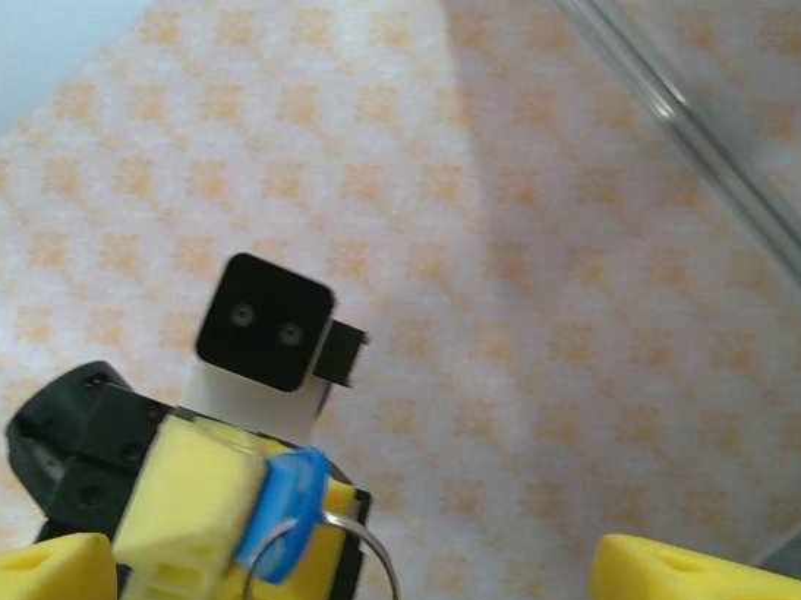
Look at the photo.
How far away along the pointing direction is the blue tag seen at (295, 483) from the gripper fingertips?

6 millimeters.

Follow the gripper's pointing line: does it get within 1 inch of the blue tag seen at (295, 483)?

Yes.

